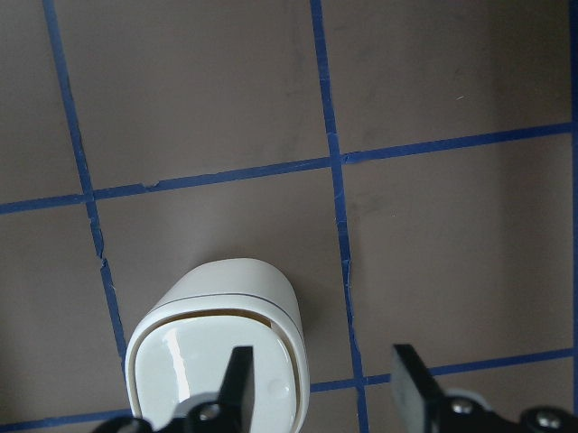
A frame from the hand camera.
Say the depth of the trash can at [213, 316].
A: 28.1 cm
B: 18.7 cm
C: 42.4 cm
Answer:
A
Tell me the distance from the camera to point [470, 320].
A: 28.0 cm
B: 68.8 cm
C: 43.9 cm
Answer:
C
Give the depth of point [4, 33] relative to the camera.
A: 37.4 cm
B: 19.5 cm
C: 71.7 cm
D: 137.4 cm
Answer:
A
From the trash can at [213, 316], how far is point [470, 320]?
A: 16.5 cm
B: 5.3 cm
C: 29.0 cm
D: 9.4 cm
Answer:
C
How far from the camera would you say point [534, 132] is?
A: 40.4 cm
B: 25.9 cm
C: 63.3 cm
Answer:
A
What is the distance between the camera and point [367, 360]?
A: 26.0 cm
B: 15.2 cm
C: 44.5 cm
Answer:
C
Who's farther from the camera here, point [253, 317] or point [31, 103]?
A: point [253, 317]
B: point [31, 103]
Answer:
B
